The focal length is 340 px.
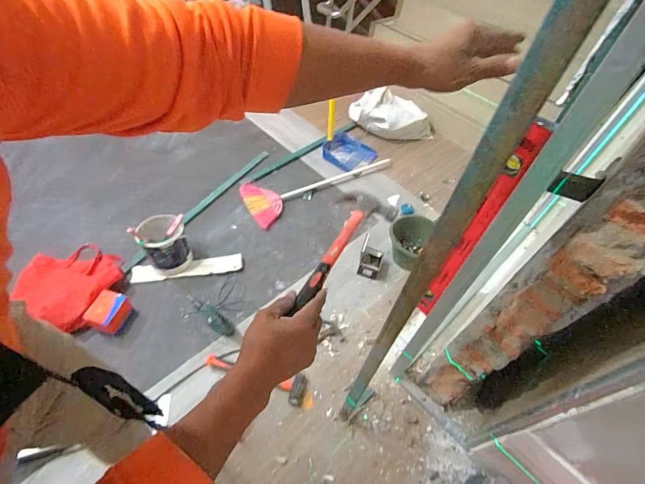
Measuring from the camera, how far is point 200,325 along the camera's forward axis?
52.81 inches

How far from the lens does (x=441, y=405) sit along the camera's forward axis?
4.029ft

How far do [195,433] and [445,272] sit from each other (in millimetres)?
651

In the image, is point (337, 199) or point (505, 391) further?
point (337, 199)

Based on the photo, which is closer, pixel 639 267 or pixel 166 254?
pixel 639 267

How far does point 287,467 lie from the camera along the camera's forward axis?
107.3cm

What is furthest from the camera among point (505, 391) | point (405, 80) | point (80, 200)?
point (80, 200)

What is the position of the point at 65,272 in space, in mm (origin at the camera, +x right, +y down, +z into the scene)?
(-1029, 122, 1372)

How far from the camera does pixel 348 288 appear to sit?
4.963 ft

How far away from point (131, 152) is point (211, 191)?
52.9cm

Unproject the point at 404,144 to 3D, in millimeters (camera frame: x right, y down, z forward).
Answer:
(516, -613, 2149)

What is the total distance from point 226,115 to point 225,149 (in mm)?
1671

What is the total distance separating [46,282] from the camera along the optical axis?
1.315m

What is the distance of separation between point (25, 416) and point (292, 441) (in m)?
0.789

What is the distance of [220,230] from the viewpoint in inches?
64.36

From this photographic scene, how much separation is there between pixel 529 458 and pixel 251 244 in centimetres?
125.0

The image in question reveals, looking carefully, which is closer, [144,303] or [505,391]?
[505,391]

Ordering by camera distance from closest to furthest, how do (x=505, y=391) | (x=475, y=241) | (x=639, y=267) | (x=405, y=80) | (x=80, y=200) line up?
(x=405, y=80) → (x=639, y=267) → (x=475, y=241) → (x=505, y=391) → (x=80, y=200)

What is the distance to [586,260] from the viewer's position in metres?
0.610

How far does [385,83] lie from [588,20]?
20.3cm

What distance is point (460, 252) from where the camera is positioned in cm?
77.7

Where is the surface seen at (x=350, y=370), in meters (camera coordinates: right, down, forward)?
(0.104, 0.478, 1.283)

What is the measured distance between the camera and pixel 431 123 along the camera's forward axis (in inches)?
84.04
